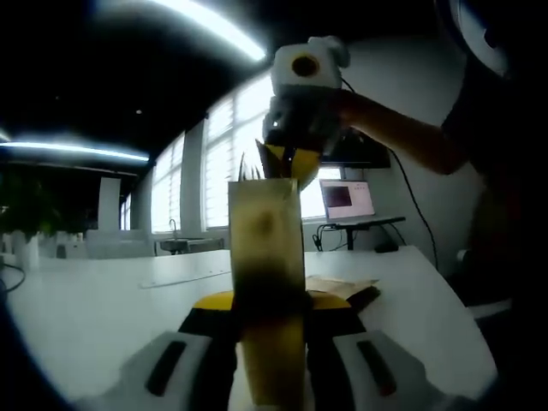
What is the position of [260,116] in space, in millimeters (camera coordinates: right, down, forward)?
(-166, -1146, 2055)

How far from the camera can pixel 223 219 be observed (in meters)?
2.35

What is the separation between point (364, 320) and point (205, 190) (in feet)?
9.14

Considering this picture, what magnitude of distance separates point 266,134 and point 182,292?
370 millimetres

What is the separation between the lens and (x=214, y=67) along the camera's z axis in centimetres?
203.9

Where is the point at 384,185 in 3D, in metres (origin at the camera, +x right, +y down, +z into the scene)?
(0.813, -0.167, 1.149)

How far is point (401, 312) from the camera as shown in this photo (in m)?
0.17

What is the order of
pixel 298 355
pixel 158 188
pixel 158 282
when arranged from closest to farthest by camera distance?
1. pixel 298 355
2. pixel 158 282
3. pixel 158 188

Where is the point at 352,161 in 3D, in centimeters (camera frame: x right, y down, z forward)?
(48.0, -28.7, 101.6)

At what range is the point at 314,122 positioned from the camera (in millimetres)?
178

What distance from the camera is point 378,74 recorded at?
111.0 cm

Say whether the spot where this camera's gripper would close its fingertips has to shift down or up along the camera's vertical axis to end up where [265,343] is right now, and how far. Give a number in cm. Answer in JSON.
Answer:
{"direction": "down", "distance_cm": 2.3}

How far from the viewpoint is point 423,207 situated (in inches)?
37.55

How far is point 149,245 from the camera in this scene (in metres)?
0.98

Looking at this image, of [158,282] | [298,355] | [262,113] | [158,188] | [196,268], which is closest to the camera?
[298,355]

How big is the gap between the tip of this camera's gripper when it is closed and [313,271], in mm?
400

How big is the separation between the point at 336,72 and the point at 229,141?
8.194ft

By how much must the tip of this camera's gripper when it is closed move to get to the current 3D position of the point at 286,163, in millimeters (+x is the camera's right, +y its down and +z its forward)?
(14, -92, 44)

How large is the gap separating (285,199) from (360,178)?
132.9cm

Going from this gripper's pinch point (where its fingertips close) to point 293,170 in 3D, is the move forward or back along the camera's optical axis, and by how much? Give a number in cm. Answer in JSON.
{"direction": "forward", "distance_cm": 3.7}

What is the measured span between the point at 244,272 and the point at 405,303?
0.26 m

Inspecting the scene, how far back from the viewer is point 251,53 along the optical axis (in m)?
1.51

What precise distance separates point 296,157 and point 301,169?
18mm

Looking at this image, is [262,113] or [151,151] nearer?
[262,113]

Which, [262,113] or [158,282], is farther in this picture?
[262,113]

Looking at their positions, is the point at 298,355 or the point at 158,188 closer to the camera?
the point at 298,355

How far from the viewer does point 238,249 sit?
89 mm
